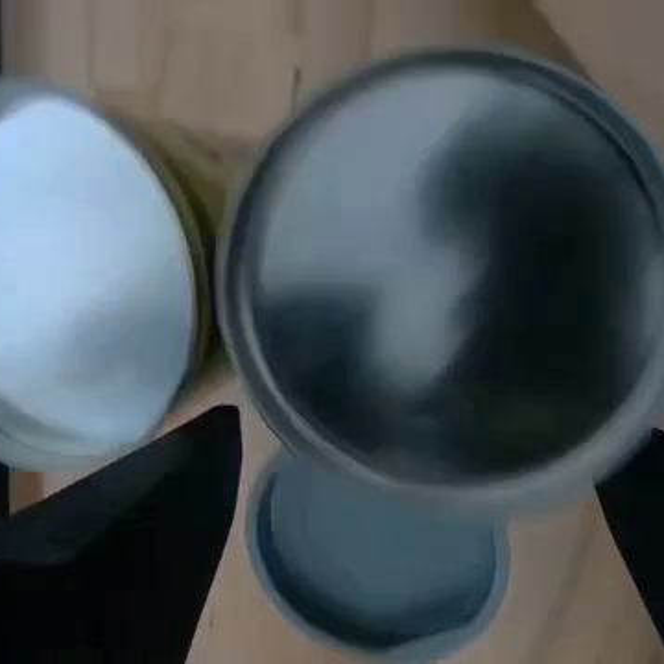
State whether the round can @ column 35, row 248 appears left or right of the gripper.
Left for the round can @ column 35, row 248.
